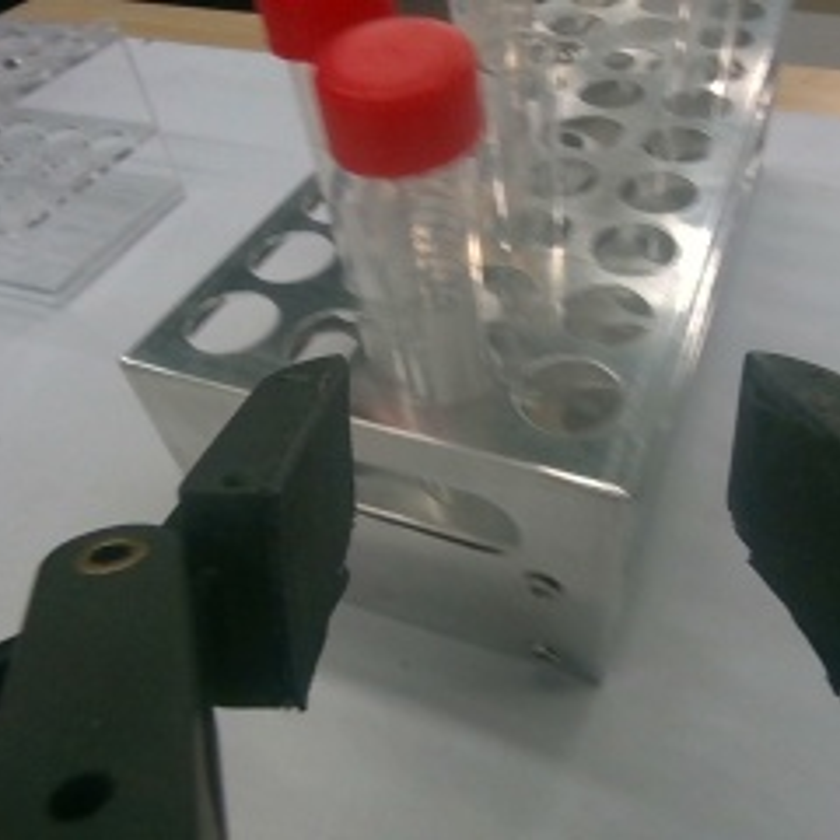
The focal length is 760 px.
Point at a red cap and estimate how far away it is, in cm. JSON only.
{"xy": [393, 71], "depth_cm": 9.1}
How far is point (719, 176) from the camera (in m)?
0.181
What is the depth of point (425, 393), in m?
0.136
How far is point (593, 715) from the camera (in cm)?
17.1
